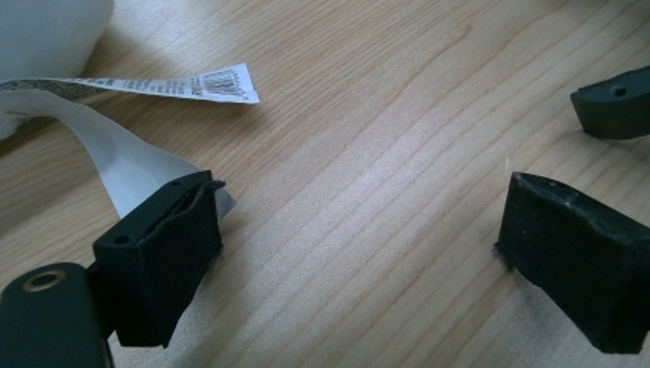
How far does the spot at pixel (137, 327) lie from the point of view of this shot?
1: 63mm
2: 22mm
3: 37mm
1
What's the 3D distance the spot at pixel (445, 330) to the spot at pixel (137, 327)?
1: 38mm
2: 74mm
2
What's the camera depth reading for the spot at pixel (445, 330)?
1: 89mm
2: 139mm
1
